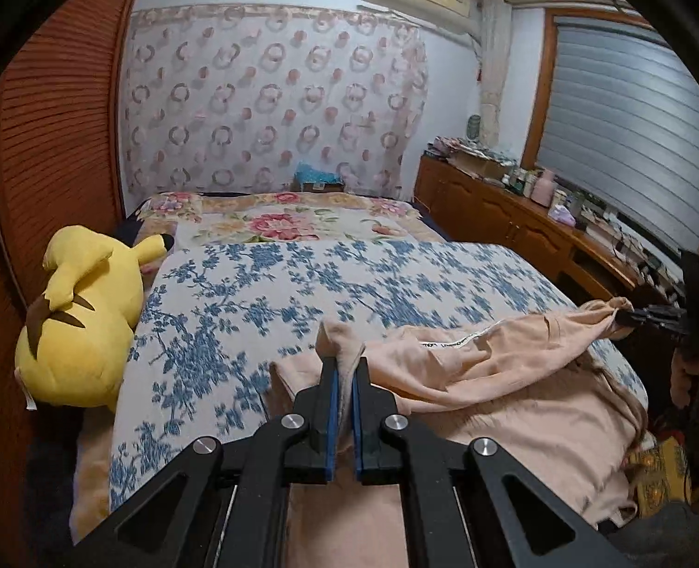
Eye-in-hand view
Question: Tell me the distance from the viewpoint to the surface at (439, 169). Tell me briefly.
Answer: I'd estimate 196.4 cm.

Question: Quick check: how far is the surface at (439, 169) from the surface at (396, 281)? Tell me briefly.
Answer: 190.7 cm

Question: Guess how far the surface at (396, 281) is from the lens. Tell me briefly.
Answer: I'd estimate 37.3 cm.

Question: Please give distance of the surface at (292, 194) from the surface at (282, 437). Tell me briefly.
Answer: About 141.6 cm, straight-line.

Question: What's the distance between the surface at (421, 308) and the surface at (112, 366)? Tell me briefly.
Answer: Straight line: 46.6 cm.

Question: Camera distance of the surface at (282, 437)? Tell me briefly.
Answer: 6.8 cm.

